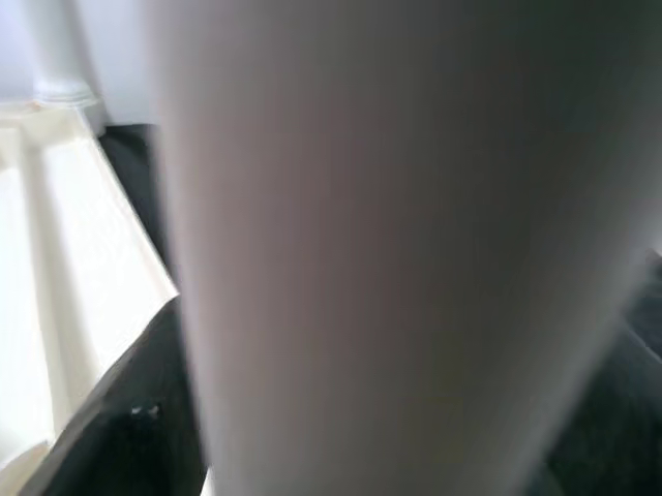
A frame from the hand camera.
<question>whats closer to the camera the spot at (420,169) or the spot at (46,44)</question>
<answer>the spot at (420,169)</answer>
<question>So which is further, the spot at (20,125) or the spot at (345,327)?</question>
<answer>the spot at (20,125)</answer>
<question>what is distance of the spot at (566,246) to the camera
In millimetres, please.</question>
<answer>It's 51 mm away.</answer>
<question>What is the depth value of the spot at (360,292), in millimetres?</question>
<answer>52 mm, roughly.</answer>
